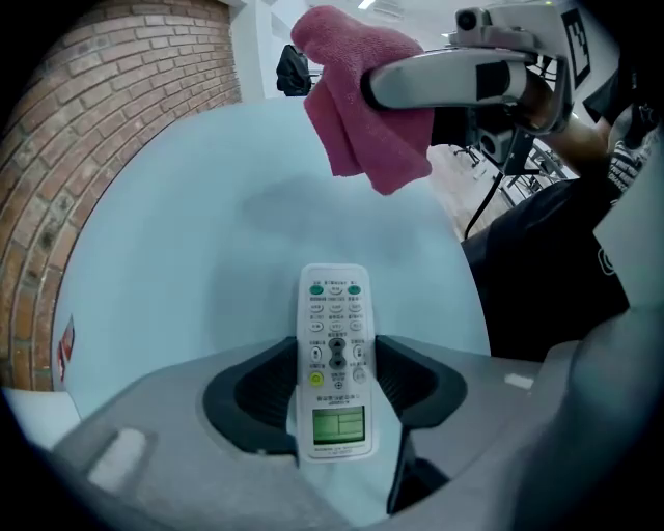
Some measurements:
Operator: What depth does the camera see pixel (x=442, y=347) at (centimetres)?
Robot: Roughly 10.2 cm.
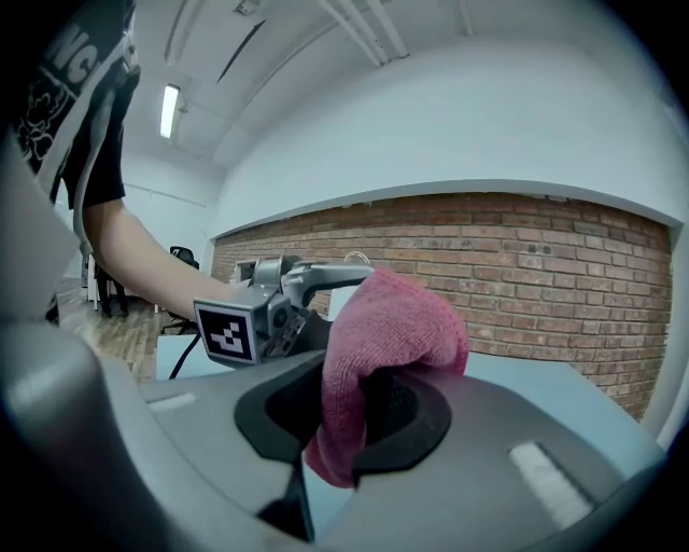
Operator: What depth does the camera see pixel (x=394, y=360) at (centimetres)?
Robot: Roughly 7.4 cm.
